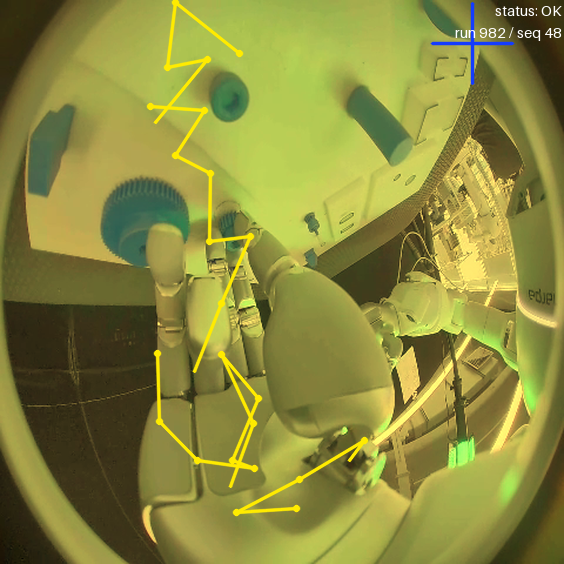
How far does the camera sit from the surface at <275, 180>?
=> 10.7 cm
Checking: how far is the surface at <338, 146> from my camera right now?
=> 9.7 cm
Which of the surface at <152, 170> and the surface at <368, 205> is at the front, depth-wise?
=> The surface at <152, 170>
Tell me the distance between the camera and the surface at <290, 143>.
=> 8.4 cm
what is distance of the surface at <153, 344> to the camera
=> 56.0 cm
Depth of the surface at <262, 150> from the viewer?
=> 8.0 cm
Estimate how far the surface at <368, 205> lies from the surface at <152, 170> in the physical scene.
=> 24.7 cm
